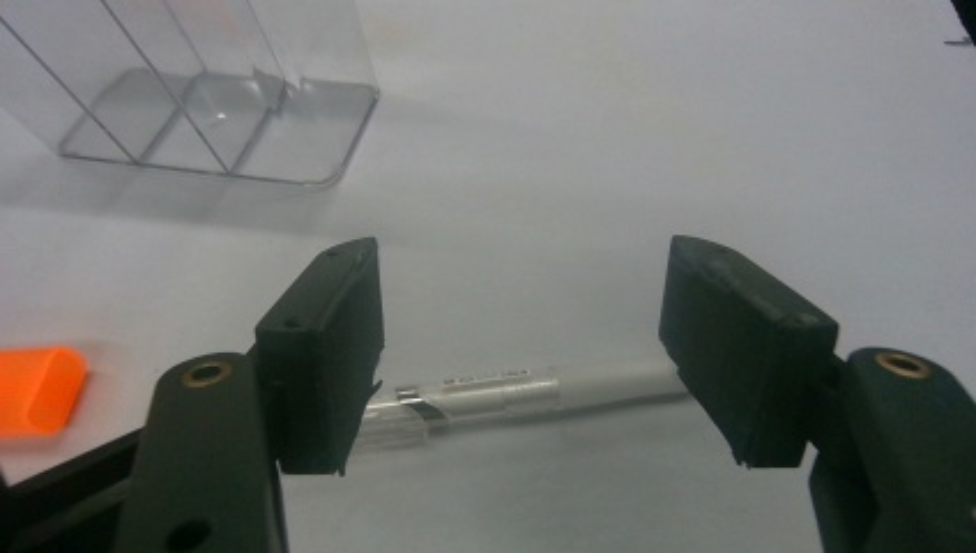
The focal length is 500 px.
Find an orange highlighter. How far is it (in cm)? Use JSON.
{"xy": [42, 374], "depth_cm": 13.6}
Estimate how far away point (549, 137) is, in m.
0.195
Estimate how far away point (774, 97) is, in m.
0.199
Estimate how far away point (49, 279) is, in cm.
17.3
